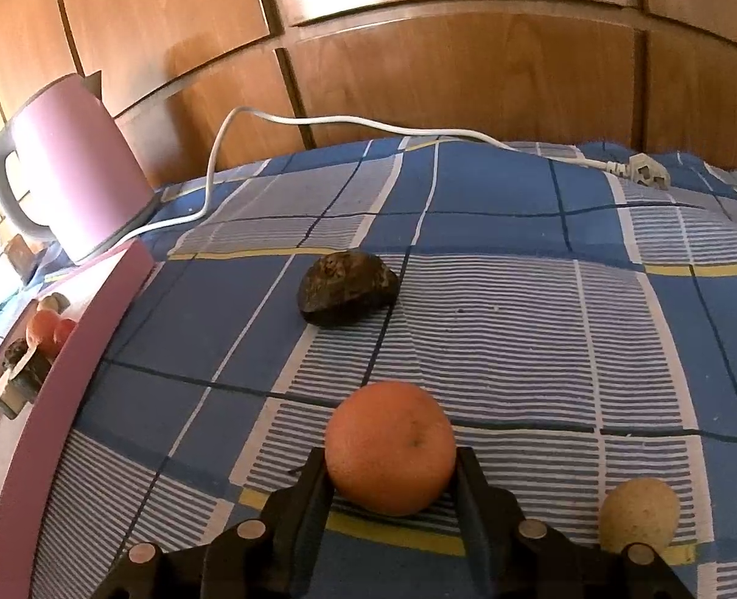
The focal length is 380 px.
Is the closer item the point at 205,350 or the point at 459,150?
the point at 205,350

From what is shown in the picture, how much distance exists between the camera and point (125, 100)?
1.434 ft

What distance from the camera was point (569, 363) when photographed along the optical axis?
135mm

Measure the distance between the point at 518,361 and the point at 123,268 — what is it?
27.0cm

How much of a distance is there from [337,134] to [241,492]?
404 millimetres

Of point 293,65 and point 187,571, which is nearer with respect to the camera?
point 187,571

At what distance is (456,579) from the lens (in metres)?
0.083

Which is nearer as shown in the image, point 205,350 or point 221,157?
point 205,350

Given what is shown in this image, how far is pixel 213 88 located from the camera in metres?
0.408

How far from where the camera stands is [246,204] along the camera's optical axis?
0.335 metres

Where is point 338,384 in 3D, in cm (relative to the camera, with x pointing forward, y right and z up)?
(15.2, -1.3, -3.5)

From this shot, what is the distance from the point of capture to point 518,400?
127 mm

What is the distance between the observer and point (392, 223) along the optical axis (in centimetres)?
24.6

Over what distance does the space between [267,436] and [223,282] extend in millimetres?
131

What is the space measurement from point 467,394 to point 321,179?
0.870 ft

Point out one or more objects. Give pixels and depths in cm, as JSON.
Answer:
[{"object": "dark fruit", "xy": [348, 296], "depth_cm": 16.8}, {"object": "pale round fruit", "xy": [640, 513], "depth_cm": 6.7}, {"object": "blue checked worktop", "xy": [522, 329], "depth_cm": 15.5}, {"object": "orange", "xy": [391, 455], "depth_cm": 9.2}]

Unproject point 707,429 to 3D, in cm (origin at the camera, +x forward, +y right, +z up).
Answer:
(9.2, 13.0, -4.3)

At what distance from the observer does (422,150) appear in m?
0.316
